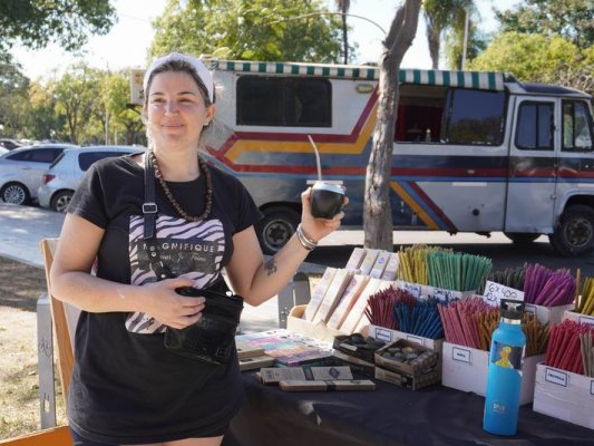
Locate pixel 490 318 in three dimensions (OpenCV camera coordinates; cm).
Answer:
(61, 30, 222)

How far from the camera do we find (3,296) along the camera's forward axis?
7.41 meters

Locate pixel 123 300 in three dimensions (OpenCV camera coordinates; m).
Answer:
(-0.44, 0.20, 1.82)

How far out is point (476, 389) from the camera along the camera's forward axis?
90.0 inches

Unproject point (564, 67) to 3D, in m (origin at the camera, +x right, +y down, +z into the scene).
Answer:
(8.97, -5.21, 23.78)

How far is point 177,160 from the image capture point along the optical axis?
2.06 m

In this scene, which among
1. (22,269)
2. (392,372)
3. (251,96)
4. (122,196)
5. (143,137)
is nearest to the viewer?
(122,196)

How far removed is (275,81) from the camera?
34.5 ft

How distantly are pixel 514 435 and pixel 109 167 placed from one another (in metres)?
1.34

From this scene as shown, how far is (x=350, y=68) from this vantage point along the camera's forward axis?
1049cm

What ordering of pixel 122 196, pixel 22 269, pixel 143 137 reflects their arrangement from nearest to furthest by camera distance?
1. pixel 122 196
2. pixel 22 269
3. pixel 143 137

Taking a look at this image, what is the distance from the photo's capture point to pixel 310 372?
243 centimetres

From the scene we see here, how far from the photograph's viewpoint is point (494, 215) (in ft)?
36.6

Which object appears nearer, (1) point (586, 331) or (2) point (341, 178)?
(1) point (586, 331)

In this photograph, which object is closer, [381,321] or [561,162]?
[381,321]

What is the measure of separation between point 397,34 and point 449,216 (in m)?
4.49

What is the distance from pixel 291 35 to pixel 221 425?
28.4m

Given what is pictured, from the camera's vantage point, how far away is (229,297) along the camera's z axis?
1.95 m

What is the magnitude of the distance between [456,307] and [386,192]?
5051mm

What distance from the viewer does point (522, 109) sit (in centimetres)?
1105

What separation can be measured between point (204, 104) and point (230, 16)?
8.61 metres

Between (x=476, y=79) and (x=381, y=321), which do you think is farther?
(x=476, y=79)

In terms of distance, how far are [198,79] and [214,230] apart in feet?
1.43
